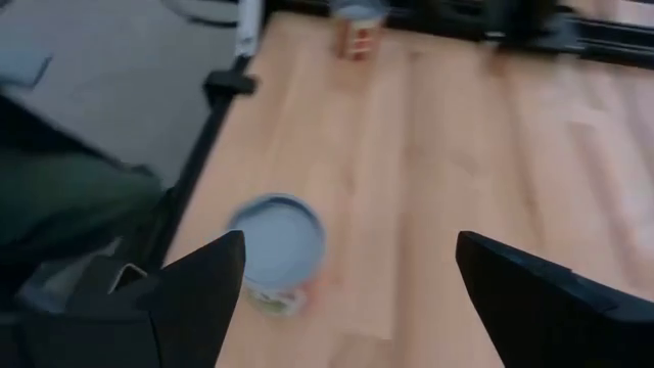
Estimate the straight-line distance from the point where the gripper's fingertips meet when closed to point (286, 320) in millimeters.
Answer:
173

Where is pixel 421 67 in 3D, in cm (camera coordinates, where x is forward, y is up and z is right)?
(41.8, 14.9, 12.3)

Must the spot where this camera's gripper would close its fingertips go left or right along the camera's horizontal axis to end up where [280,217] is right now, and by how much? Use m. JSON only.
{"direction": "left", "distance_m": 0.039}

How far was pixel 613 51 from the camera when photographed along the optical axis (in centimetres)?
44.7

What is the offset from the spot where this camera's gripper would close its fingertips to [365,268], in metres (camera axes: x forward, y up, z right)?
(0.171, -0.051, 0.024)

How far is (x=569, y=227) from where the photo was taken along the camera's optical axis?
31.4 cm

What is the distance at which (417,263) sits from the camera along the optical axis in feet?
0.936

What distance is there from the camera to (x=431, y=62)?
0.424 m

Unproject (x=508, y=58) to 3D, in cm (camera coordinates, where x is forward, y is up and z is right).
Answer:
(44.0, 17.0, 24.7)

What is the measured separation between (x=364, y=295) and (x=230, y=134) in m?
0.206

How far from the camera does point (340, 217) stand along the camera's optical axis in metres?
0.303

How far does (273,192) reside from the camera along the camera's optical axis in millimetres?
311

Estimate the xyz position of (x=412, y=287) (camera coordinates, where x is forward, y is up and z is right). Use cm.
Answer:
(27.4, -8.4, 7.3)

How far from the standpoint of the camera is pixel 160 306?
0.200ft

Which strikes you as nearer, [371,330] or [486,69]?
[371,330]

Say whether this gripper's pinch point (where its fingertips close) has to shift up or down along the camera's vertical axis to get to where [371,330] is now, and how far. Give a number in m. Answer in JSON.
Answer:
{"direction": "down", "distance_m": 0.093}

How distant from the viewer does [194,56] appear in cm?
40.3

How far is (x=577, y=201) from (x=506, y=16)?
274 millimetres

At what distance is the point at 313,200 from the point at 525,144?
24.7 cm

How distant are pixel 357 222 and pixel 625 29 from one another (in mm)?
494

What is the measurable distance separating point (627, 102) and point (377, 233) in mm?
381

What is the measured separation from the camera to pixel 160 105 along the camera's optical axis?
1.182 feet

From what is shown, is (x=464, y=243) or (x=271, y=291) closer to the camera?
(x=464, y=243)

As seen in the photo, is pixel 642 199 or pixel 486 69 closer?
pixel 642 199

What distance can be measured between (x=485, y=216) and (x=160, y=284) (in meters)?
0.310

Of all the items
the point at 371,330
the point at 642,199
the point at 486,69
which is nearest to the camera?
the point at 371,330

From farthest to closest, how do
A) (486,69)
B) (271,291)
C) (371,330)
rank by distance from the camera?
(486,69), (371,330), (271,291)
